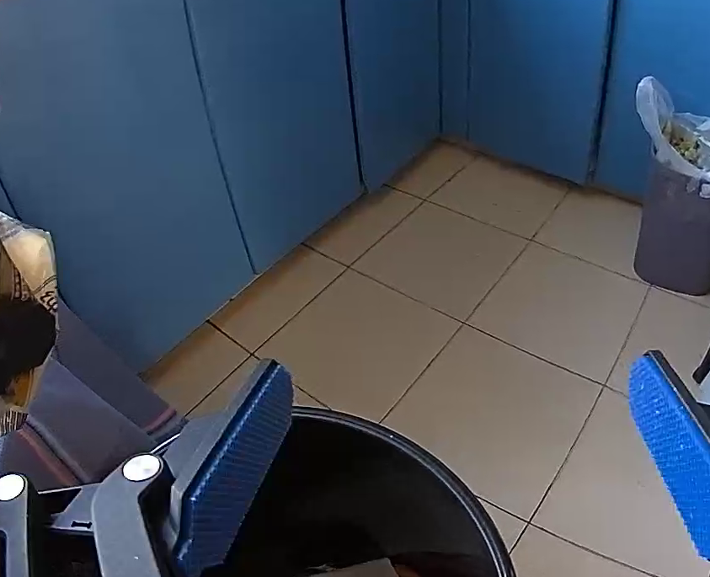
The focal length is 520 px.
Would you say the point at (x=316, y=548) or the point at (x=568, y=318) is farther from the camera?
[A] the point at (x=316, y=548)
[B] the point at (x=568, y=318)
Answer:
[B] the point at (x=568, y=318)
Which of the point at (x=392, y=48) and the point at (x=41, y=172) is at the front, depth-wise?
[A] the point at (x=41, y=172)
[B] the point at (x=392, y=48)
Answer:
[A] the point at (x=41, y=172)
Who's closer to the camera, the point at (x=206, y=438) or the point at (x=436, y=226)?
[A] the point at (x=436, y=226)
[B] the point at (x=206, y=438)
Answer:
[B] the point at (x=206, y=438)
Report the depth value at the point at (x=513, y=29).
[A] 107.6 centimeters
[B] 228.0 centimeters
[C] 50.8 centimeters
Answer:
[A] 107.6 centimeters
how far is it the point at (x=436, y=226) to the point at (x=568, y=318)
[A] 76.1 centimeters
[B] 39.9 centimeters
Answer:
[B] 39.9 centimeters
